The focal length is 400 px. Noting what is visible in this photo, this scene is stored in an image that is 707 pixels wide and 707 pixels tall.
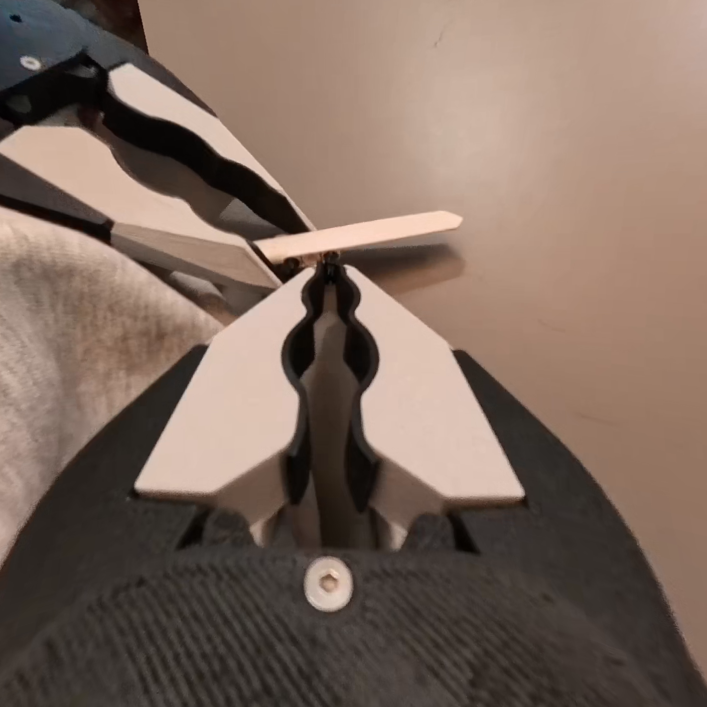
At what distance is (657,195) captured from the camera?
0.142m

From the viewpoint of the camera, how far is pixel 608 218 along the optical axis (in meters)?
0.145

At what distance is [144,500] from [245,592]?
2.4 cm

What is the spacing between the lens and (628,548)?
2.52 inches

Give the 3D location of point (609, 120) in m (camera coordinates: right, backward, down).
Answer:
(0.099, -0.152, -0.092)

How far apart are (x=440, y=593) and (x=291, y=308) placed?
0.072 m

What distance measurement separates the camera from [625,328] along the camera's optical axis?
5.38 inches

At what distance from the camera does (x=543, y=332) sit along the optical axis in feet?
0.470

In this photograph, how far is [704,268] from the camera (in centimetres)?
13.4

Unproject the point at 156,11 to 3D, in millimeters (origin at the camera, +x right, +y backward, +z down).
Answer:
(-144, -257, -250)

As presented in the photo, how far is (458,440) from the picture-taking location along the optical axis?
0.076m

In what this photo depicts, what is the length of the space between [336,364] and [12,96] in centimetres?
14.4

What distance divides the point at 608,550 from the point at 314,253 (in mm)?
126

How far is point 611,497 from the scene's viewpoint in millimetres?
129

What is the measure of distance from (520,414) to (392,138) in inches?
5.82

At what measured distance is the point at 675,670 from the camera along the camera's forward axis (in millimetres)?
53

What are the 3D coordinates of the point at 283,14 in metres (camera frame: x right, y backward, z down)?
(-0.043, -0.218, -0.206)
